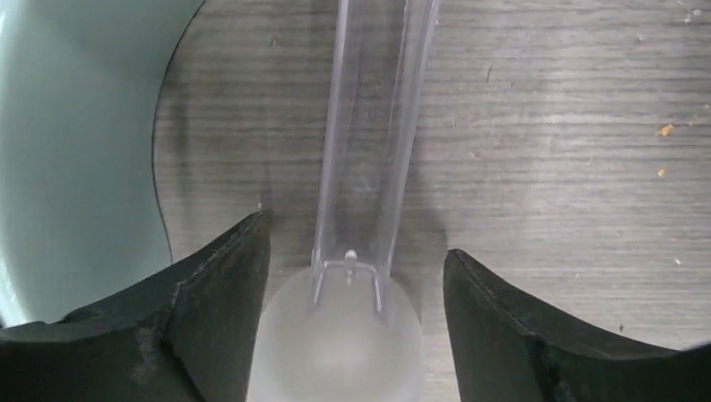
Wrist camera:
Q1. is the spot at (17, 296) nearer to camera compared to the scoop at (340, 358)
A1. Yes.

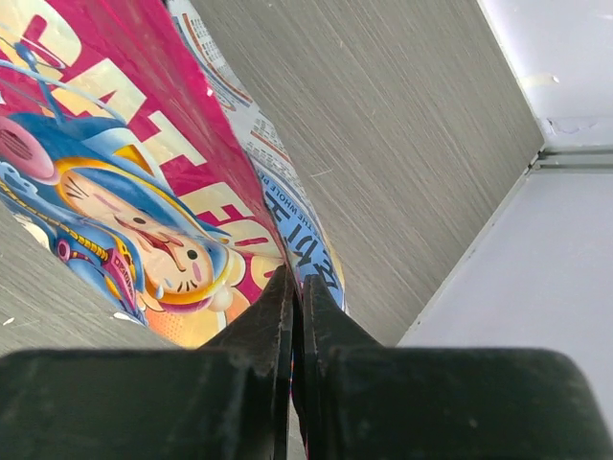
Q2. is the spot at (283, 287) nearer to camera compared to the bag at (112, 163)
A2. Yes.

